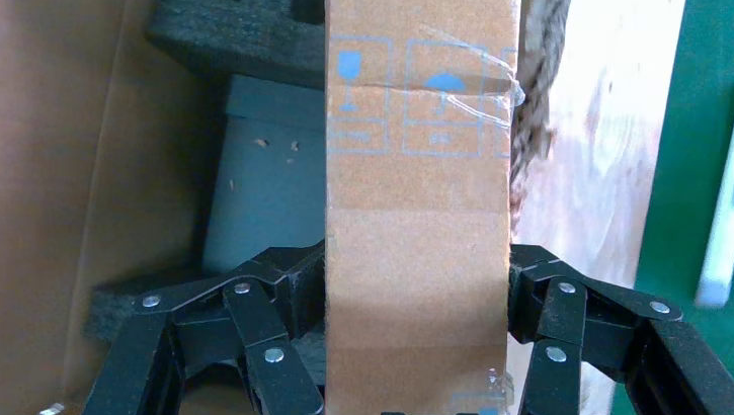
Input: The point at [254, 87] is how far from the point at [442, 368] (m)? Tell me briefly.
Output: ~0.384 m
Input: Can you tell how far the point at [254, 87] is from the camera (m)? Tell me briefly.
Output: Close to 0.442 m.
Input: What depth does the camera see the point at [416, 268] at (m)? Tell me briefly.
Output: 0.119 m or so.
Input: Is the point at [195, 90] set back farther from the camera than the point at [442, 368]? Write 1 for yes and 0 for no.
Output: 1
